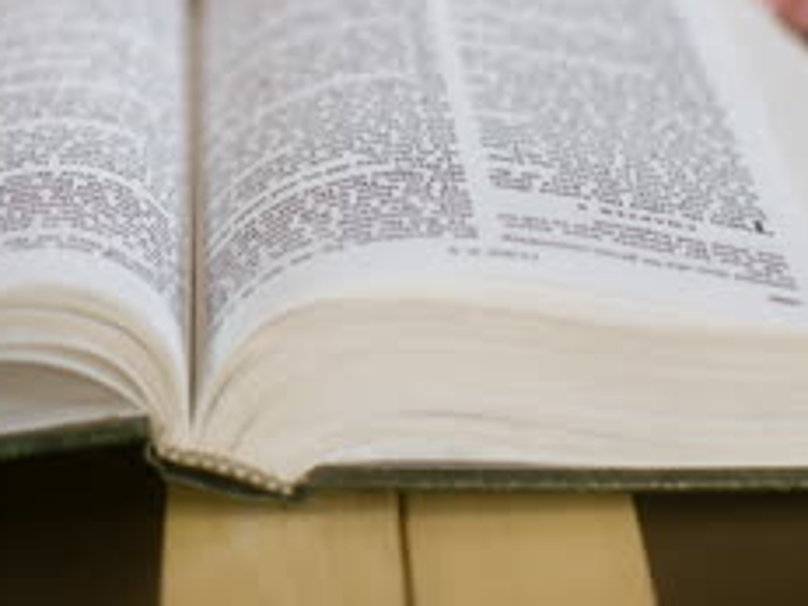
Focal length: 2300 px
(1) Find the distance between the book spine at (218,474) and the camera.
a: 787 millimetres
b: 1192 millimetres
c: 344 millimetres
d: 520 millimetres
Solution: d: 520 millimetres
